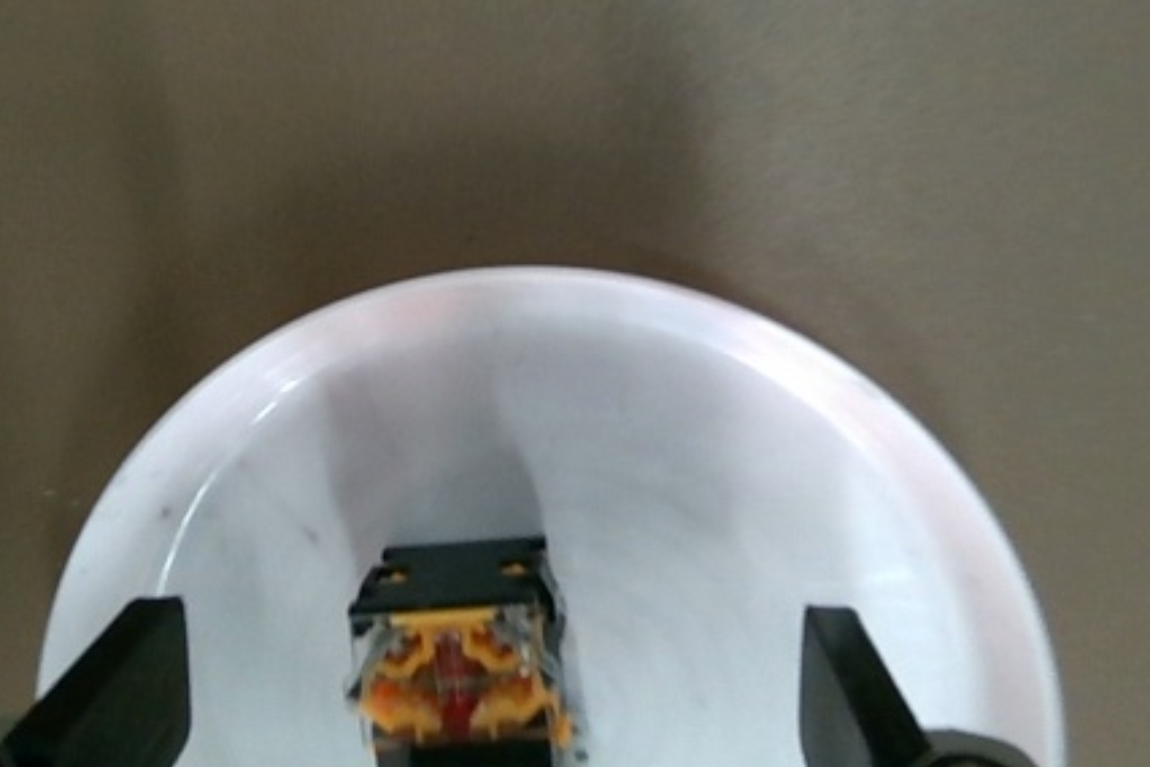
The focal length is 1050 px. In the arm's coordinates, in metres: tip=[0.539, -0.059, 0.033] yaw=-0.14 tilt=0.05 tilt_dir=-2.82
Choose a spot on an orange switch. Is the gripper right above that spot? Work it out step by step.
Orange switch: pixel (468, 681)
Spot straight below the gripper: (513, 587)
Offset right in the picture ≈ -0.007 m
Offset up in the picture ≈ -0.013 m
Picture right, in the arm's axes = (cos(yaw), sin(yaw)) = (cos(-0.14), sin(-0.14)) = (0.990, -0.140)
Picture up, in the arm's axes = (-sin(yaw), cos(yaw)) = (0.140, 0.990)
Move = offset right · picture right + offset up · picture up = -0.007 · (0.990, -0.140) + (-0.013) · (0.140, 0.990) = (-0.009, -0.012) m
Goal = tip + move = (0.539, -0.059) + (-0.009, -0.012) = (0.530, -0.071) m
Distance to move = √((-0.009)² + (-0.012)²) = 0.015 m
Lined up (within 0.02 m)? 0.015 < 0.02, so yes
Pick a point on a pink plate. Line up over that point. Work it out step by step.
Pink plate: pixel (838, 463)
Spot straight below the gripper: (513, 587)
Offset right in the picture ≈ 0.057 m
Offset up in the picture ≈ 0.017 m
Picture right, in the arm's axes = (cos(yaw), sin(yaw)) = (cos(-0.14), sin(-0.14)) = (0.990, -0.140)
Picture up, in the arm's axes = (-sin(yaw), cos(yaw)) = (0.140, 0.990)
Move = offset right · picture right + offset up · picture up = 0.057 · (0.990, -0.140) + 0.017 · (0.140, 0.990) = (0.059, 0.009) m
Goal = tip + move = (0.539, -0.059) + (0.059, 0.009) = (0.598, -0.050) m
Distance to move = √(0.059² + 0.009²) = 0.060 m
Lined up already (within 0.02 m)? 0.060 ≥ 0.02, so no
